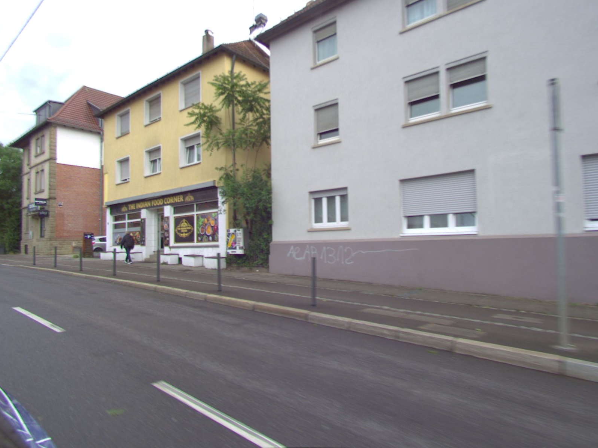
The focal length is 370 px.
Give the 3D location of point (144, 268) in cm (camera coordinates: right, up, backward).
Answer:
(-710, -199, -1740)

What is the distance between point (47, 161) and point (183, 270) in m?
23.6

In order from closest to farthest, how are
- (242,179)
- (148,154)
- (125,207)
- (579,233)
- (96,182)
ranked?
(579,233) < (242,179) < (148,154) < (125,207) < (96,182)

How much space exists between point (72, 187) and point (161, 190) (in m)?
17.8

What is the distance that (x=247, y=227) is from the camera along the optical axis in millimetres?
16092

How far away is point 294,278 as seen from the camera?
13030 mm

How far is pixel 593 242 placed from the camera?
7880mm

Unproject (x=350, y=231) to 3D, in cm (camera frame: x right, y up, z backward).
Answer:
(168, -24, -1208)

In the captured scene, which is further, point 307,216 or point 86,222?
point 86,222

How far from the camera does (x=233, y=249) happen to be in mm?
15368

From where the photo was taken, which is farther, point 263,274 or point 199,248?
point 199,248

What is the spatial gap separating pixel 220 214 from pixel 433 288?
8.38m

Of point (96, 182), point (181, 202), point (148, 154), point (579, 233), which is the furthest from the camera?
point (96, 182)

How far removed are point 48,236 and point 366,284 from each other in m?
29.9

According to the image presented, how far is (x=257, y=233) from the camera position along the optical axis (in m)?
15.4

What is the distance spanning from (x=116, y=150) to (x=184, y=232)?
8.70 meters

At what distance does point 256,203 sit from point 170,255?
7.17 m

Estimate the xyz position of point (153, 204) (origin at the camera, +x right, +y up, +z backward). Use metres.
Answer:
(-7.85, 1.01, -20.28)

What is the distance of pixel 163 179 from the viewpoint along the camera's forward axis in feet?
63.9

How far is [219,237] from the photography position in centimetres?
1648

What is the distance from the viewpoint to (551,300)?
8.37m

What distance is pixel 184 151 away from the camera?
18.7 m

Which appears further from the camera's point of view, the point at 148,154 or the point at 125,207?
the point at 125,207
